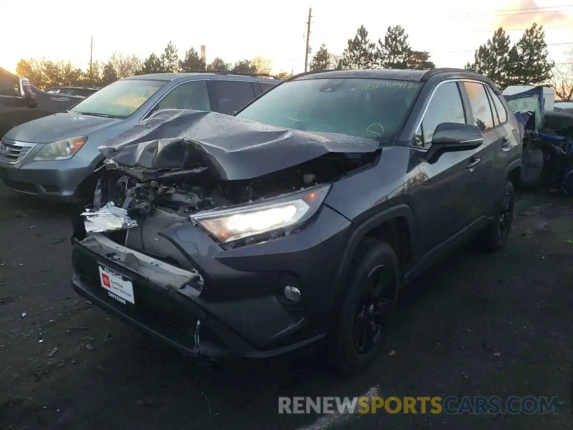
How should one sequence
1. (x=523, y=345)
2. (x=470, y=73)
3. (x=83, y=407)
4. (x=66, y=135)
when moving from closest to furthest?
1. (x=83, y=407)
2. (x=523, y=345)
3. (x=470, y=73)
4. (x=66, y=135)

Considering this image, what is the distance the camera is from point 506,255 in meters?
5.07

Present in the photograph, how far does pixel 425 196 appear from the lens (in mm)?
3072

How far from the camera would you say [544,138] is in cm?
841

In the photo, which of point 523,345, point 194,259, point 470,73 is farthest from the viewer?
point 470,73

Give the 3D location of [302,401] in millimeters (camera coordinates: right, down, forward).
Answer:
(91, 1037, 2543)

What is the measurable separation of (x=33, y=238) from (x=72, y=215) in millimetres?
2428

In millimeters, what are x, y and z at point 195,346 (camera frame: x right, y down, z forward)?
(-426, 618, 2146)

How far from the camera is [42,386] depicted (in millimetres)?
2609

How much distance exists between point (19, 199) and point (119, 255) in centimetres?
496

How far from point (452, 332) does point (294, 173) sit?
181 cm

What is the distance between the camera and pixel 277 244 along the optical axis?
6.89 feet

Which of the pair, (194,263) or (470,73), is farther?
(470,73)

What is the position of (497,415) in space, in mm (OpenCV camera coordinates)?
(1167, 1108, 2523)

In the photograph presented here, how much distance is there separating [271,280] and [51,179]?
13.9ft

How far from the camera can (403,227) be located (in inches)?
117

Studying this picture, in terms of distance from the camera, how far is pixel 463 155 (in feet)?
11.8

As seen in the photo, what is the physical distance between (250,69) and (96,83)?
42.0 feet

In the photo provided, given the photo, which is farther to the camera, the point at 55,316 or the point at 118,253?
the point at 55,316

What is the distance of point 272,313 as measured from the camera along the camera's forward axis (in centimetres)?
213

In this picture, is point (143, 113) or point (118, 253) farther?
point (143, 113)

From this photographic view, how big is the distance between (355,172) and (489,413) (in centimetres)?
154

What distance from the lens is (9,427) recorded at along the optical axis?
2301 mm
